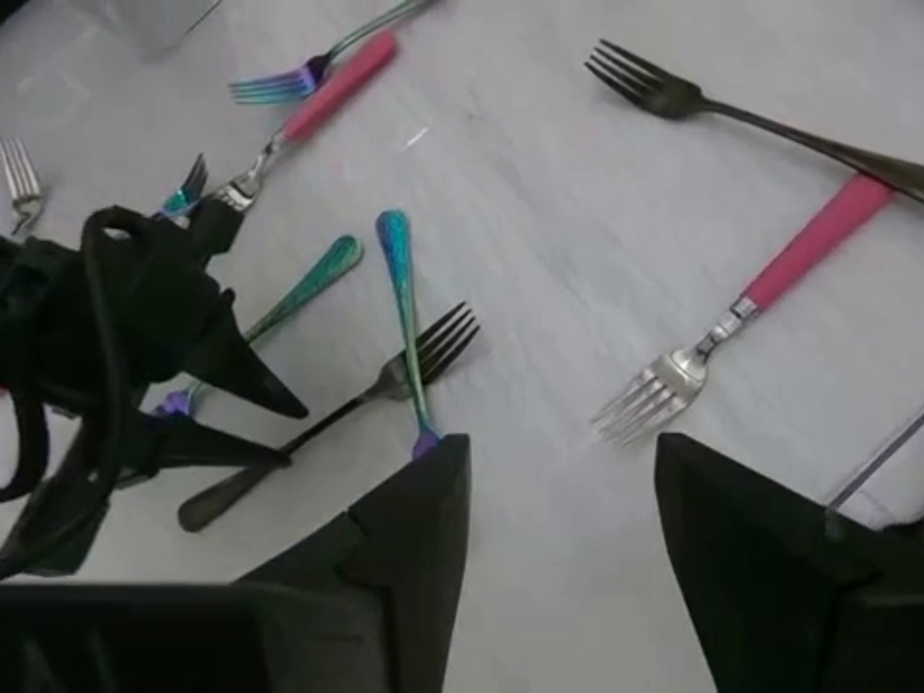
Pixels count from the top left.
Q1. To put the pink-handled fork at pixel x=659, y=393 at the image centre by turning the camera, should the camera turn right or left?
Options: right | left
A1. right

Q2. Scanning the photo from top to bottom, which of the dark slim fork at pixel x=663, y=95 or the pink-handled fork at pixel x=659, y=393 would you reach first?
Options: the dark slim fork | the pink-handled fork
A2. the dark slim fork

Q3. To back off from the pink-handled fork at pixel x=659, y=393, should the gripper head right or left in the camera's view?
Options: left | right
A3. left

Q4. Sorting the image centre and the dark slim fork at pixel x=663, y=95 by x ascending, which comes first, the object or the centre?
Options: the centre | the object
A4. the centre

